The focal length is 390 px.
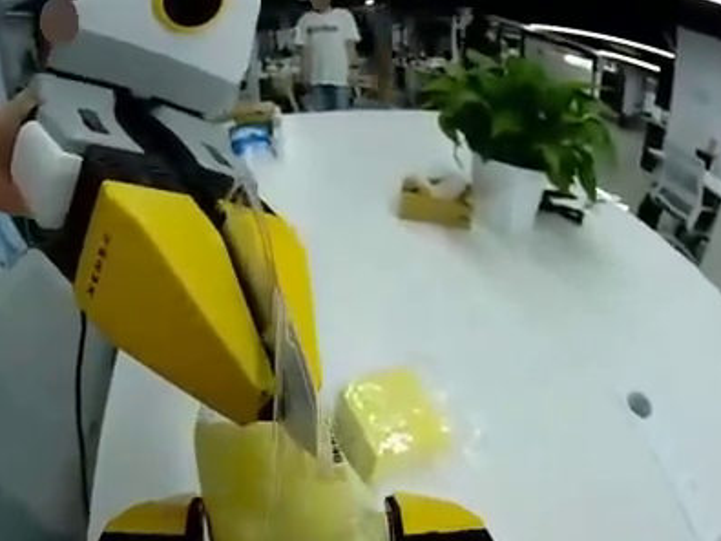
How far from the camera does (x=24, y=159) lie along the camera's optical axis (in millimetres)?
68

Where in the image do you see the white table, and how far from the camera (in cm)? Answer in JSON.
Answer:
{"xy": [546, 355], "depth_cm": 42.8}

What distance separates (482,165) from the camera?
2.150ft

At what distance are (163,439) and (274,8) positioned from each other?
6.356 m

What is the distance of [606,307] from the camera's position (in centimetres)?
52.0

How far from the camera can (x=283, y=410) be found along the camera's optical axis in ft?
0.178

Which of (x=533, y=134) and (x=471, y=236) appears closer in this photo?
(x=533, y=134)

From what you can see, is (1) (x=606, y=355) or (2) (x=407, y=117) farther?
(2) (x=407, y=117)

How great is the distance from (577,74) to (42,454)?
583.8cm

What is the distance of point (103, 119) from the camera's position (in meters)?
0.088

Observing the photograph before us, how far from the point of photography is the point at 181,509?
77 millimetres

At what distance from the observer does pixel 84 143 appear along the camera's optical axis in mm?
69

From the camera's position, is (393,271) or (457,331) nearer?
(457,331)

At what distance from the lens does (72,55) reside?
0.294 ft

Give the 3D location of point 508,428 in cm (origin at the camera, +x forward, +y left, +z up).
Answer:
(33.9, -15.2, -14.7)

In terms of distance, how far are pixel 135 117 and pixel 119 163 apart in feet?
0.183

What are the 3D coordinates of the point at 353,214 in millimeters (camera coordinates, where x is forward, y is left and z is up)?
(721, 12, 105)

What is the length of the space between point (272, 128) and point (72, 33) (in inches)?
44.52
